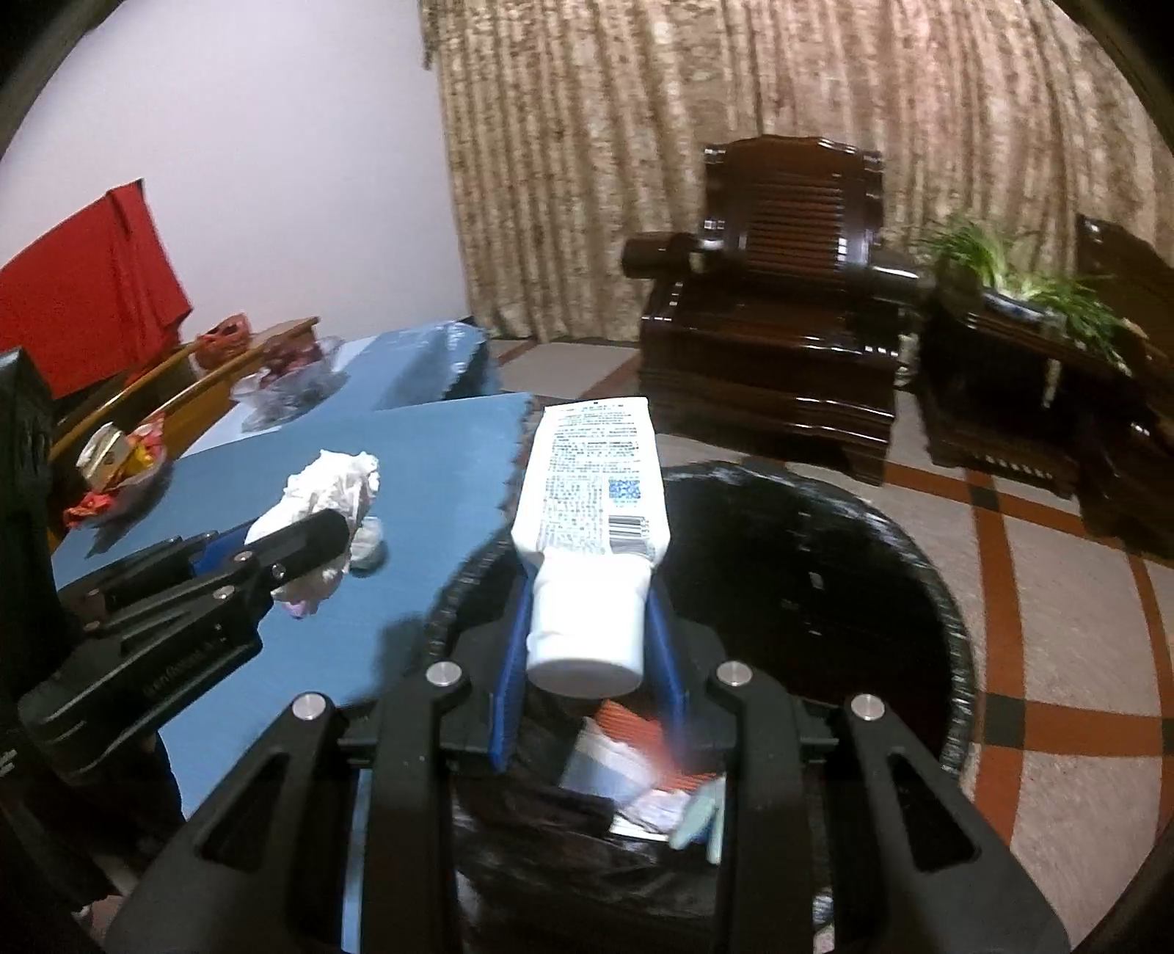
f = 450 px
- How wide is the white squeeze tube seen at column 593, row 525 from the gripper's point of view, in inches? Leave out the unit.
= 1.6
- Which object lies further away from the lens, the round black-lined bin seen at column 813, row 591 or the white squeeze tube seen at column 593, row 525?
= round black-lined bin
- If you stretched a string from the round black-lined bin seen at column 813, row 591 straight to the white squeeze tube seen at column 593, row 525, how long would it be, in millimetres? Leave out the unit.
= 259
